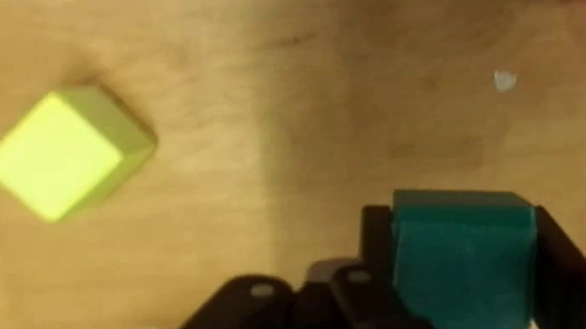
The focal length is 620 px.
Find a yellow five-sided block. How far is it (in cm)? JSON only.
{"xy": [76, 146], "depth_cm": 18.8}
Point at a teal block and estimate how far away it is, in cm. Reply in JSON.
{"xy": [462, 231], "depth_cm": 14.3}
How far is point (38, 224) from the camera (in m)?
0.229
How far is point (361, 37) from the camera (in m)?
0.208
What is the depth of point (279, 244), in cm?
23.5
